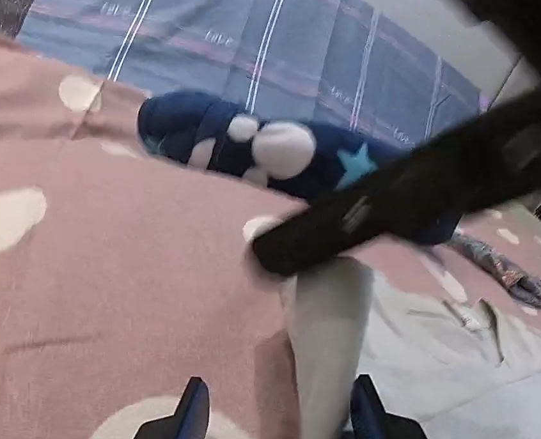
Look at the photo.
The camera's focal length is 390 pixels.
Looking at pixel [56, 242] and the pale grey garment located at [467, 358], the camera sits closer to pixel [56, 242].
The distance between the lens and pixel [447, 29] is 129cm.
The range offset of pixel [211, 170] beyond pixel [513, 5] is 30cm.
